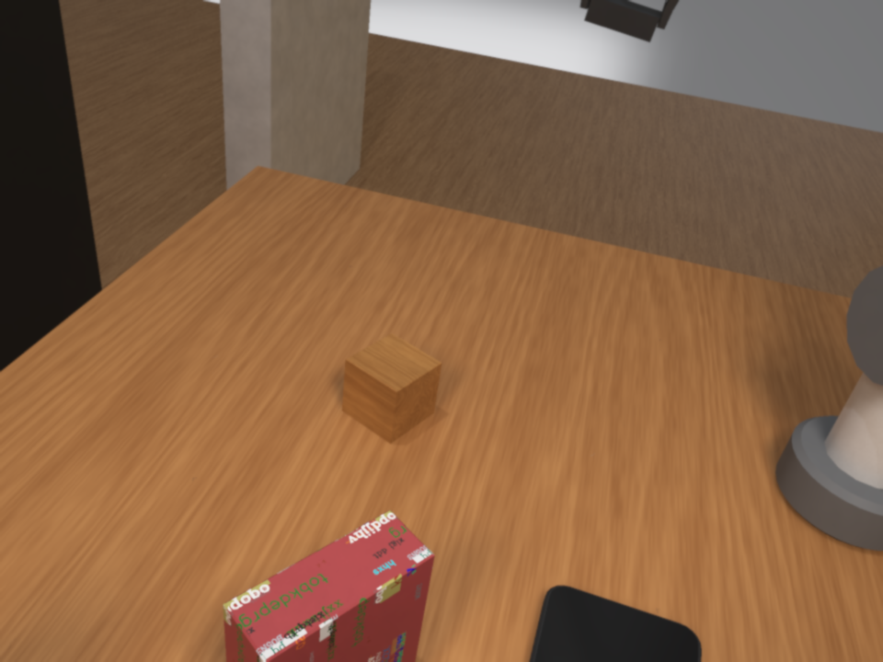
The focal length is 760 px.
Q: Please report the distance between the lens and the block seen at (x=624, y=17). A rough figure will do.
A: 30 inches
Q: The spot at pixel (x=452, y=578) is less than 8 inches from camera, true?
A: No
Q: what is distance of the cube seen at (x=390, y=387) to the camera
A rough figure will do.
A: 18 inches
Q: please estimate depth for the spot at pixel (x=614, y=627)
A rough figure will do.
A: 15 inches
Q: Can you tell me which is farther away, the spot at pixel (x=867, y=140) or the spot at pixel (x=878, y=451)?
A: The spot at pixel (x=867, y=140)
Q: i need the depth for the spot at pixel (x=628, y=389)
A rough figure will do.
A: 21 inches
